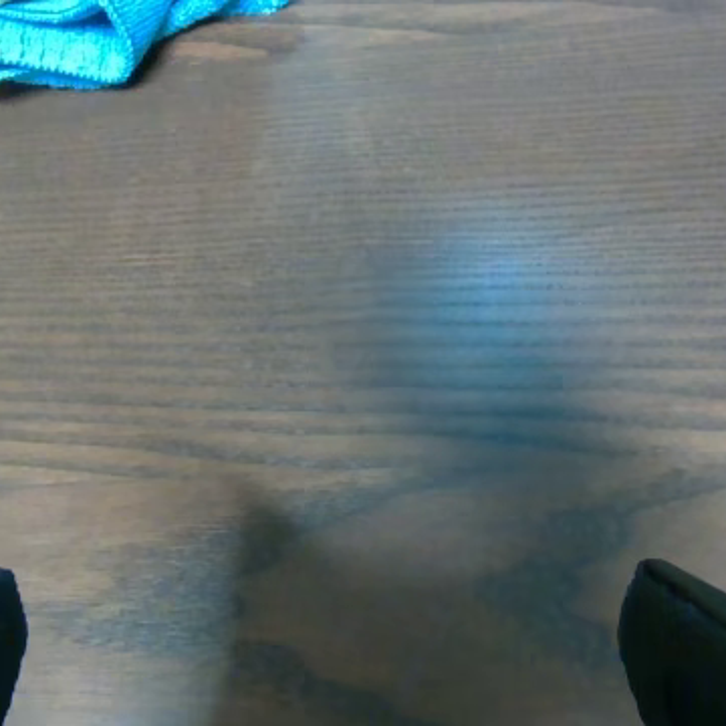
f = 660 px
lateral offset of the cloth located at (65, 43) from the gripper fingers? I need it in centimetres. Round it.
10 centimetres left, roughly.
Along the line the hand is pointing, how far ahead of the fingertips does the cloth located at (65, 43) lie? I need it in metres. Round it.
Estimated 0.21 metres.
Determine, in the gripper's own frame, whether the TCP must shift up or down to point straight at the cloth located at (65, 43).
Go up.
